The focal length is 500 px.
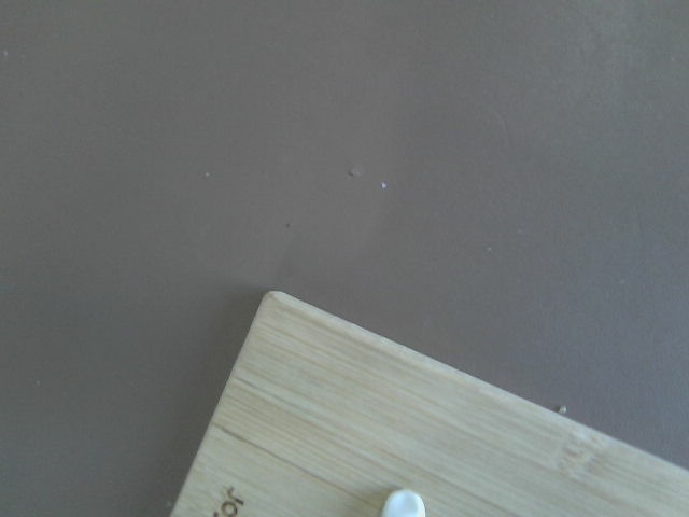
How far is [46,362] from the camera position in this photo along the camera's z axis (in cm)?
25.7

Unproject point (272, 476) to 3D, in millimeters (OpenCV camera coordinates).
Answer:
(-31, 95, 215)

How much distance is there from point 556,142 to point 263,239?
0.465 feet

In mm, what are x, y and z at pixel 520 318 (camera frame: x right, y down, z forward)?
(77, 27, 219)

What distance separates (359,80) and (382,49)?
0.018 m

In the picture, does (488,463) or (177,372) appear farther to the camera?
(177,372)

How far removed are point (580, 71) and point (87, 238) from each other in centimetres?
25.2

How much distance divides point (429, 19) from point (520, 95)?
56 mm

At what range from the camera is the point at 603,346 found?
21.3cm

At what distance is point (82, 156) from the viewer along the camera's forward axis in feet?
0.859

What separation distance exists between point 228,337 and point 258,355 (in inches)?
1.10

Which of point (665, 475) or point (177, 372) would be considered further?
point (177, 372)

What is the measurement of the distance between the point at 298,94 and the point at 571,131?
0.418ft

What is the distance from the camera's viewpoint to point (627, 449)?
194 millimetres

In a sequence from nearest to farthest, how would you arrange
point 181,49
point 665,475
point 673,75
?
point 665,475 → point 673,75 → point 181,49

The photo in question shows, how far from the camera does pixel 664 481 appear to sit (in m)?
0.190

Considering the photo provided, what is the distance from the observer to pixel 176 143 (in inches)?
9.96

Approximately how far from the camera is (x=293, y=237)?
0.239m

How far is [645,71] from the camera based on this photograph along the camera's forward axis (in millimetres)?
217

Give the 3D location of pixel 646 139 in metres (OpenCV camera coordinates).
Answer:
(0.130, -0.051, 0.215)

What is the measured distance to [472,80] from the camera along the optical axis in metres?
0.230

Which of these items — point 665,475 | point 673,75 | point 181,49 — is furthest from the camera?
point 181,49

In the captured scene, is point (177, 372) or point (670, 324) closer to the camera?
point (670, 324)
